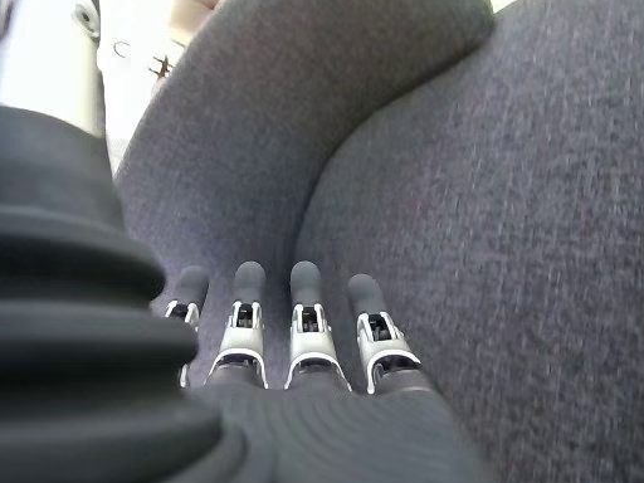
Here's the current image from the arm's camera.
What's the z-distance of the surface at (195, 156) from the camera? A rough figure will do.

Somewhere near 76 cm.

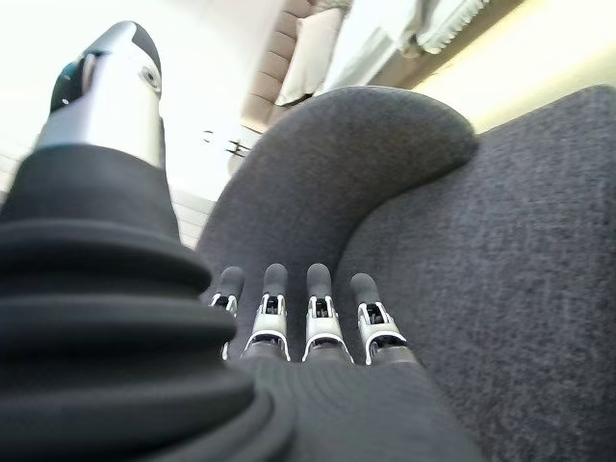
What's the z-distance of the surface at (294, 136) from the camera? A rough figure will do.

Somewhere near 70 cm.

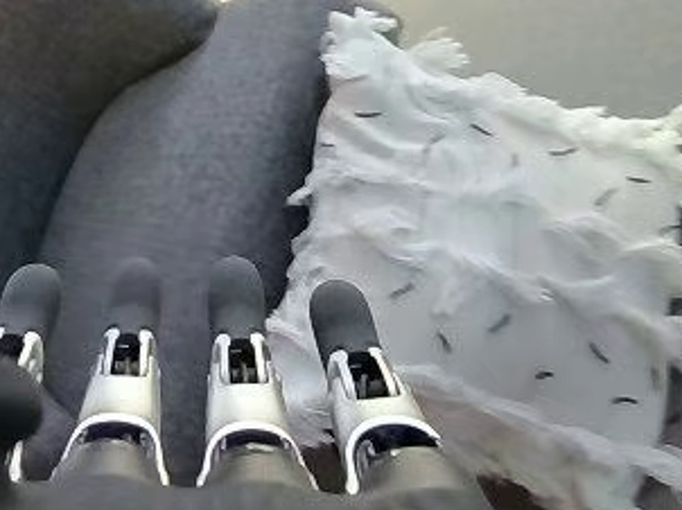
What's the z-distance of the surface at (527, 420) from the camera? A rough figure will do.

Somewhere near 65 cm.

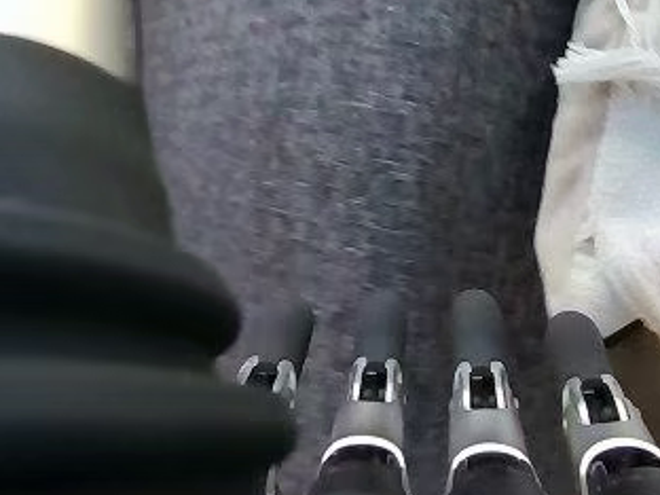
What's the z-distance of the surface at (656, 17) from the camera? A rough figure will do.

Somewhere near 21 cm.

